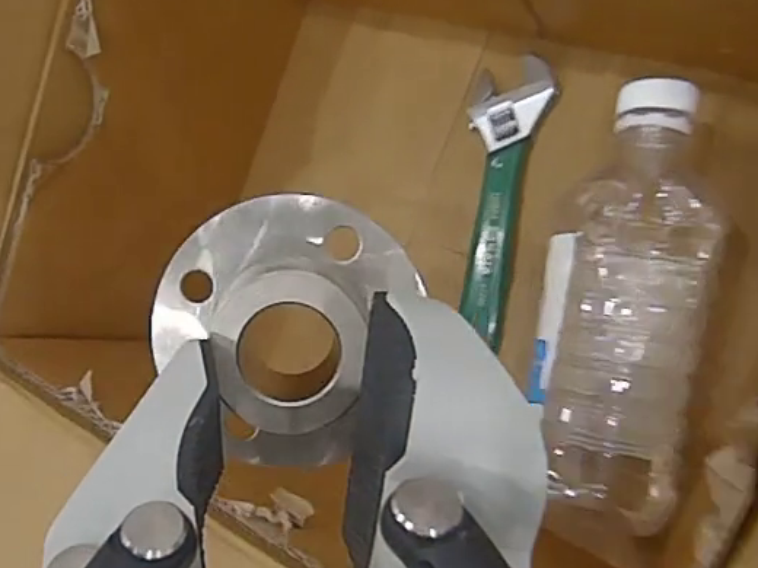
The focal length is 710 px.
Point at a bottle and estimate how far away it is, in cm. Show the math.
Location: (631, 268)
Opposite edges: (588, 509), (667, 79)
Apparent size = sqrt((667 - 588)**2 + (509 - 79)**2) = 437 px
Physical size ~ 17.5 cm
Distance = focal length * physical size / apparent size = 710 * 17.5 / 437 = 28.4 cm
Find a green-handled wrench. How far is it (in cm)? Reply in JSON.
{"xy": [508, 118], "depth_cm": 34.6}
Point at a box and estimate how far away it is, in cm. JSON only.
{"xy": [9, 38], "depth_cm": 29.5}
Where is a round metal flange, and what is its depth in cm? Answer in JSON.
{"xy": [295, 241], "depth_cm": 13.3}
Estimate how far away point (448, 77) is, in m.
0.366
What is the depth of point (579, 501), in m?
0.281
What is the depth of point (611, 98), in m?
0.326
